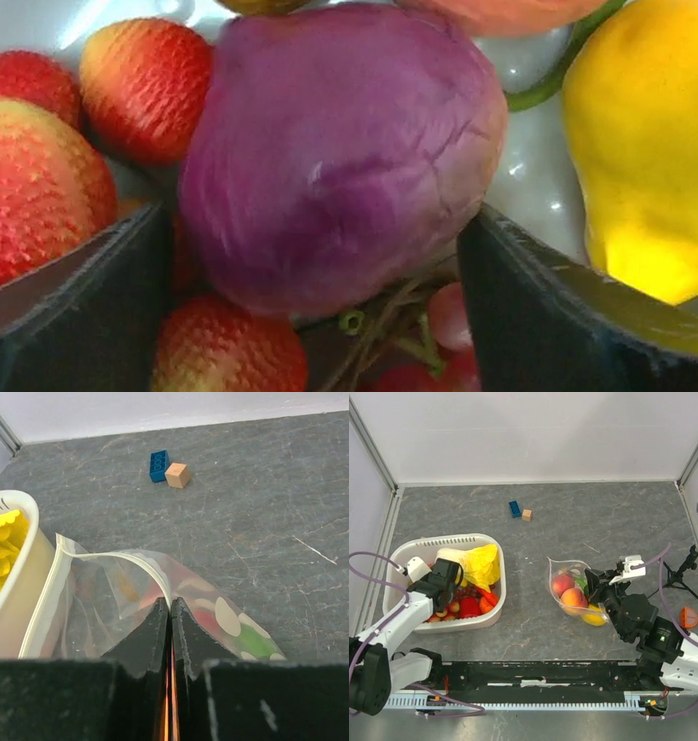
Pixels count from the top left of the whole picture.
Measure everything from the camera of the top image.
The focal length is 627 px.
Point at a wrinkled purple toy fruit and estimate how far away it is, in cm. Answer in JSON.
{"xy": [332, 154], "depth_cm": 11.1}
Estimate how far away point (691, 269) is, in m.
0.158
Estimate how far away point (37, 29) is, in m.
0.171
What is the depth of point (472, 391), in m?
0.156
